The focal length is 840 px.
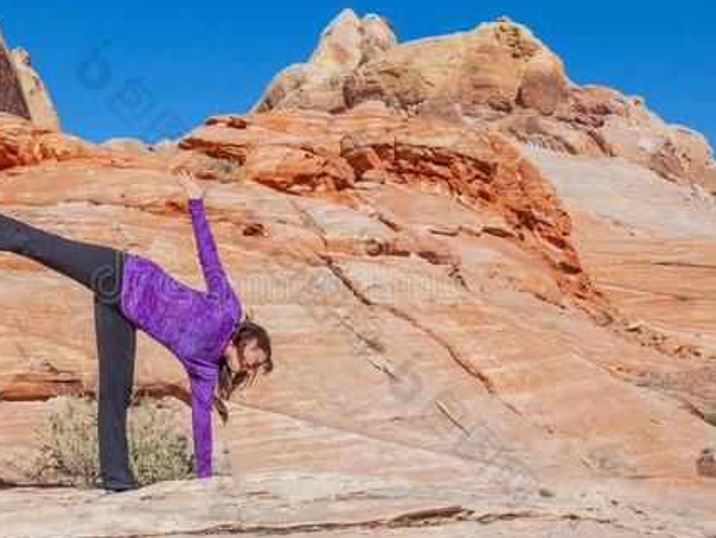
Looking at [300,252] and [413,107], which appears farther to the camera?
[413,107]

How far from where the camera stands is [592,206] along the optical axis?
155 ft

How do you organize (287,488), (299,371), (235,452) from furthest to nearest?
(299,371) > (235,452) > (287,488)

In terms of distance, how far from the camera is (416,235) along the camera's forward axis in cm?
2121

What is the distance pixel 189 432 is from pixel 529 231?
2188 cm

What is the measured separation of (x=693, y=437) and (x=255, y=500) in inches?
449

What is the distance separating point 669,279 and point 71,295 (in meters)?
29.8

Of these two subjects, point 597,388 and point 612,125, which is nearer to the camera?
point 597,388

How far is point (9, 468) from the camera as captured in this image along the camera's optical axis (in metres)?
8.02

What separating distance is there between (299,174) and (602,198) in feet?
103

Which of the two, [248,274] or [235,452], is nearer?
[235,452]

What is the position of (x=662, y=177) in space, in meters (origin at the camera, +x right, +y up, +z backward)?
(21.32, 6.38, -60.60)

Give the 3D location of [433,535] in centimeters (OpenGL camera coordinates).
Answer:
(54, -190, -607)

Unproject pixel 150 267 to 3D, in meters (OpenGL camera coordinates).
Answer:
(-1.34, 0.01, -5.38)

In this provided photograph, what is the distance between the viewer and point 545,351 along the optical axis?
1729 cm

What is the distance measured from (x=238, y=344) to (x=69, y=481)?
3.39 m

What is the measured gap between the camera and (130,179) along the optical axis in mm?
18605

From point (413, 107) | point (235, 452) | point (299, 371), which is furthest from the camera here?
point (413, 107)

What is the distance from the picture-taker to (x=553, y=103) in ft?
220

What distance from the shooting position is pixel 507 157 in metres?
30.9

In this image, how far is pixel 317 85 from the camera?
226ft

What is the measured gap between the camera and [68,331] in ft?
37.5

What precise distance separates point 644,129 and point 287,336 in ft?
192
